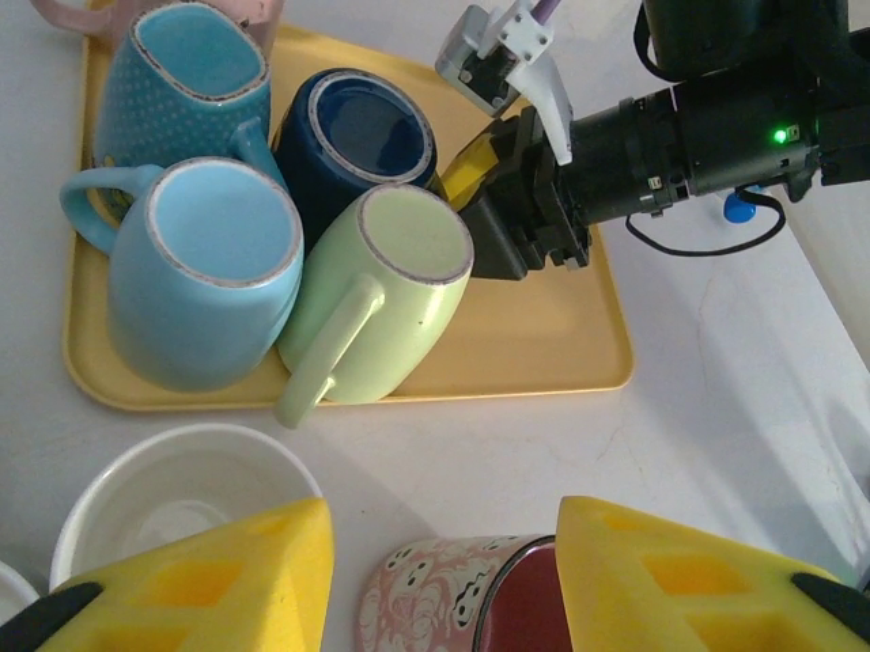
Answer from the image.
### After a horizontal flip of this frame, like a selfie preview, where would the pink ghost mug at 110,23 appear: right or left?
right

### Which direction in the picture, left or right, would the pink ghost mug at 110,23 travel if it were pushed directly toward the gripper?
right

